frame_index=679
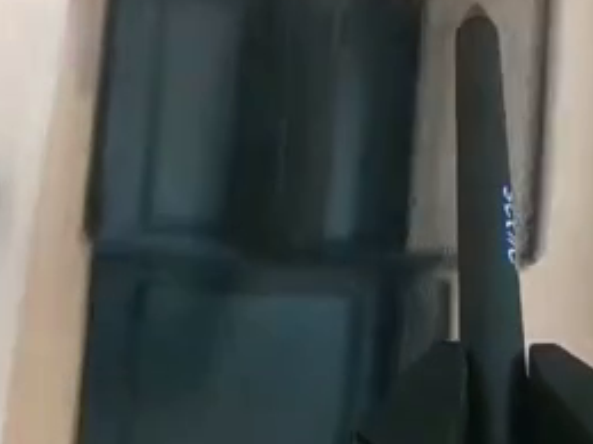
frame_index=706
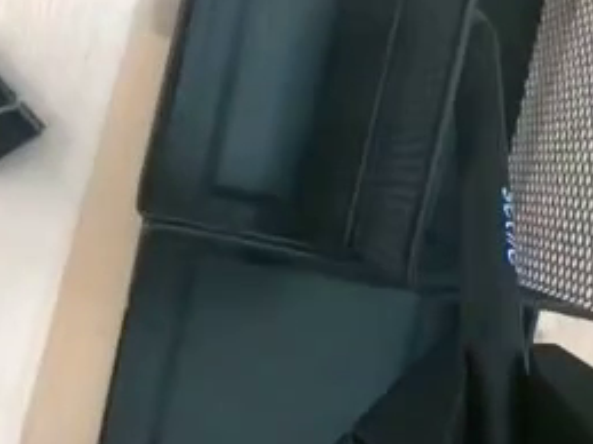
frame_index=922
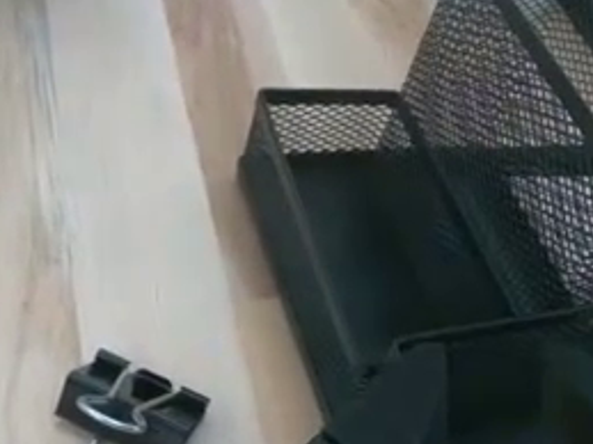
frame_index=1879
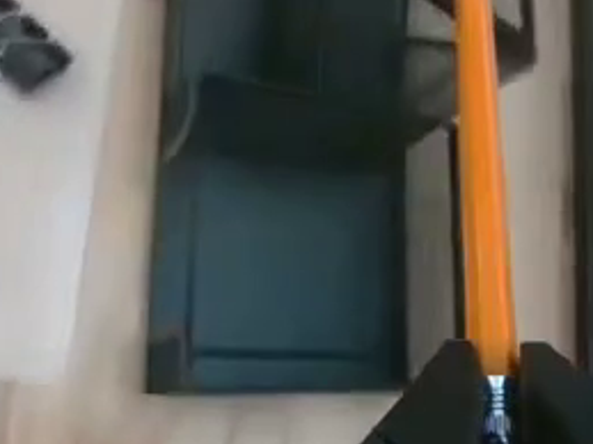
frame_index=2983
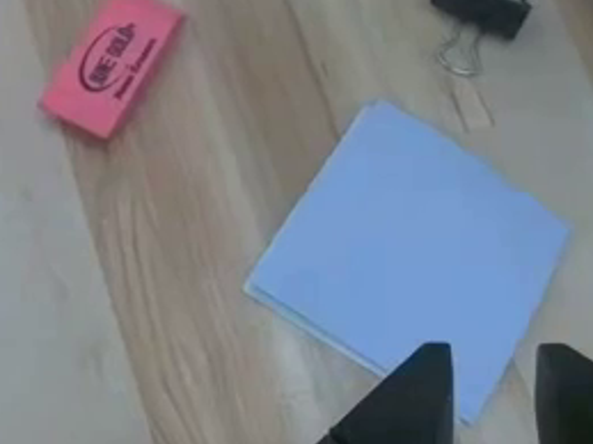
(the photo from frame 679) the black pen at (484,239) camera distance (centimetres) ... 11.6
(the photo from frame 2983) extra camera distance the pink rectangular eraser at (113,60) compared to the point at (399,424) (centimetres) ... 15.0
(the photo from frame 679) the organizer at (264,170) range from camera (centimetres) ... 24.4
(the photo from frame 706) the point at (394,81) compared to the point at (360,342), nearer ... point at (394,81)
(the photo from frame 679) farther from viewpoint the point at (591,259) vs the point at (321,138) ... point at (591,259)
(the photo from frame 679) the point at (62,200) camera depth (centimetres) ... 24.9
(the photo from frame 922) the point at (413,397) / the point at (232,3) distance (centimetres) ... 27.8
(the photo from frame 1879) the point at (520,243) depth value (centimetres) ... 34.8
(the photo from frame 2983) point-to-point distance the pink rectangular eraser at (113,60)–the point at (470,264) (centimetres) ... 12.0
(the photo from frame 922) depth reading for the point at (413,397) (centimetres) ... 8.4
